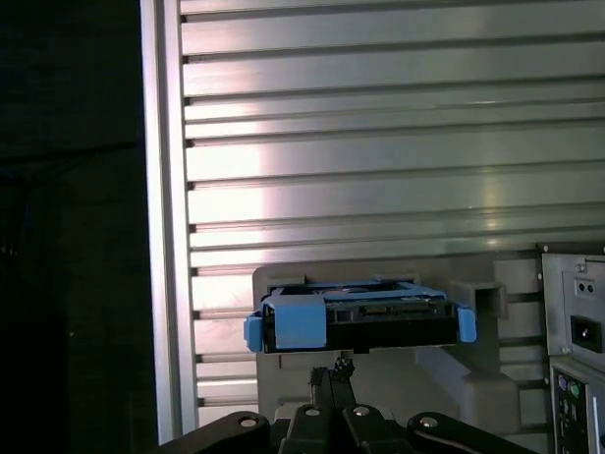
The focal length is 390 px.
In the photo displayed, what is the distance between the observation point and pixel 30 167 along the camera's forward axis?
1.132 metres

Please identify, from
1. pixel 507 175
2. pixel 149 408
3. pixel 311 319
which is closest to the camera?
pixel 311 319

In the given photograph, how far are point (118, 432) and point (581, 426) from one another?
1.225m

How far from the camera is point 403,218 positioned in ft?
1.167

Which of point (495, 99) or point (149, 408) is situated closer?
point (495, 99)

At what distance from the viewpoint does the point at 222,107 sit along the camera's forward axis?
36.4 centimetres

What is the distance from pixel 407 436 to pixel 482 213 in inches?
11.30

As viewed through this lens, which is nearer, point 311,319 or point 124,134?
point 311,319

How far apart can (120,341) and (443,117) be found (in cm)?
112.8

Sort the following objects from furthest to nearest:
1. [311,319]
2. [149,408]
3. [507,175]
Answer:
[149,408], [507,175], [311,319]

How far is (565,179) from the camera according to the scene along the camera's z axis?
35.4 centimetres

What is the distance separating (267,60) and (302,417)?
1.079ft

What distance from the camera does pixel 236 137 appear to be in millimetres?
363

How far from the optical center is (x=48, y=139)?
1.195 metres

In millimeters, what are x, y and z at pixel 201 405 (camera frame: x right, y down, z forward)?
(-92, 163, 352)

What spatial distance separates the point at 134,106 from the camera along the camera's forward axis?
1.190 m

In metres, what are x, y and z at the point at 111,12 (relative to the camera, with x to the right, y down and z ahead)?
(-0.597, -0.671, 1.219)

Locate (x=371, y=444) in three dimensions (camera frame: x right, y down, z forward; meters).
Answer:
(0.018, 0.056, 0.098)

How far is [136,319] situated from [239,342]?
0.926 meters

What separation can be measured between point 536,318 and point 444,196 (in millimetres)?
140

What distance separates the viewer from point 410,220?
356 mm

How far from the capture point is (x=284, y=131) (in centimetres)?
36.1

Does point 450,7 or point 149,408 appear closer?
point 450,7
